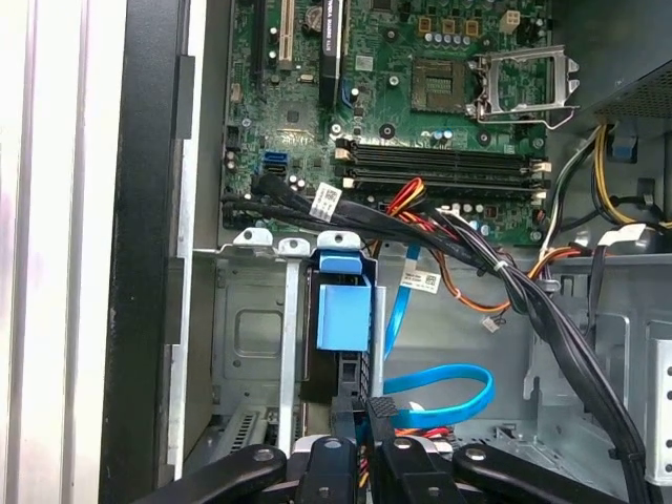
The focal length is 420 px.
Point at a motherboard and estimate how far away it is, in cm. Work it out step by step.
Position in the image: (353, 93)
Opposite edges: (226, 118), (542, 123)
Size in the image = sqrt((542 - 226)^2 + (123 - 118)^2) = 316 px
Actual size ≈ 23.2 cm
Distance = focal length * actual size / size in the image = 420 * 23.2 / 316 = 30.8 cm
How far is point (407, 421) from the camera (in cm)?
16.4
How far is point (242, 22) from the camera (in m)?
0.309
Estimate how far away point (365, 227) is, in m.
0.242
